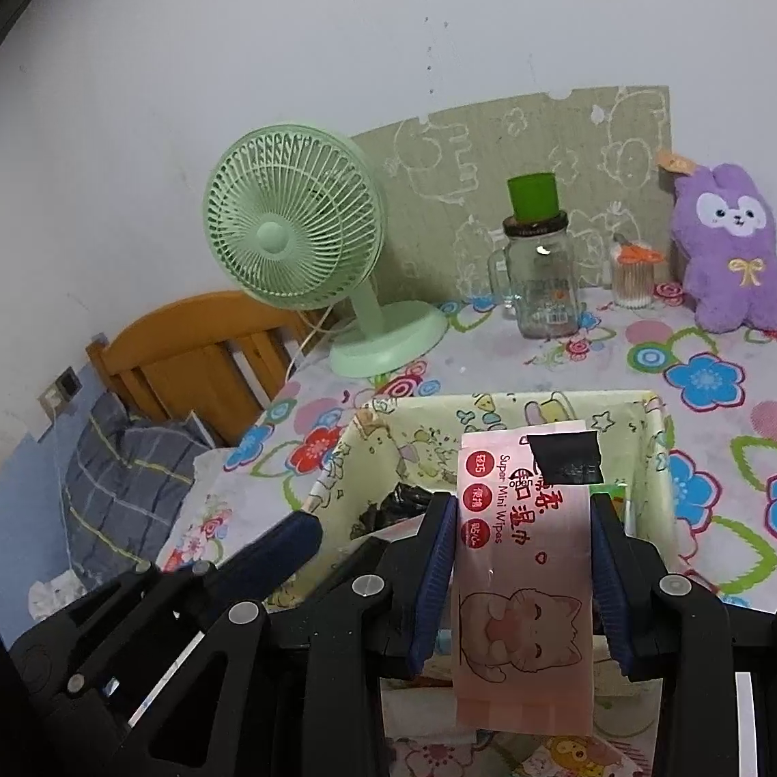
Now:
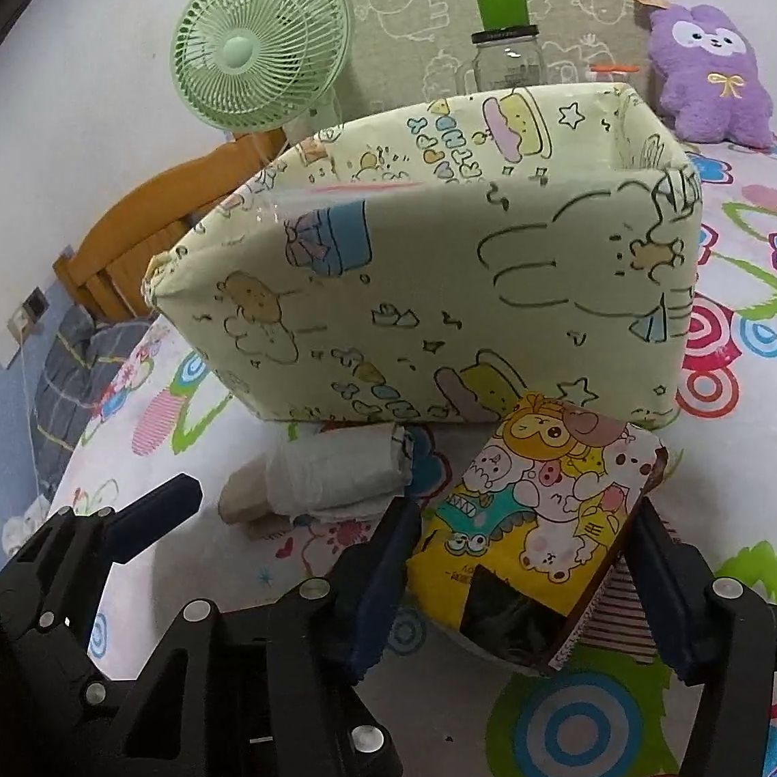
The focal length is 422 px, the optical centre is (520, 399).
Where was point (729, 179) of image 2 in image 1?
[741, 398]
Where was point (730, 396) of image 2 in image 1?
hidden
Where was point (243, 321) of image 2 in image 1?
hidden
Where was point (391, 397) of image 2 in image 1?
hidden
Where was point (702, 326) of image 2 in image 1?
hidden
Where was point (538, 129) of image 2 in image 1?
hidden
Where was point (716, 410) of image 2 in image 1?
hidden
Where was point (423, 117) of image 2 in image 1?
[470, 410]
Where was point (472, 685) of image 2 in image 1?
out of view
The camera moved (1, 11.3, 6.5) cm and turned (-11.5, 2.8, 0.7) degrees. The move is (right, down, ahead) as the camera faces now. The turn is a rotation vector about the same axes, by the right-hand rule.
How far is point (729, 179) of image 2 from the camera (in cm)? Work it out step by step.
Match in image 1: (741, 398)
Lens distortion: too large to triangulate
Depth ≈ 29.2 cm
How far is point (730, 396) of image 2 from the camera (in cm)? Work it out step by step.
Match in image 1: hidden, so can't triangulate
Depth ≈ 15.6 cm
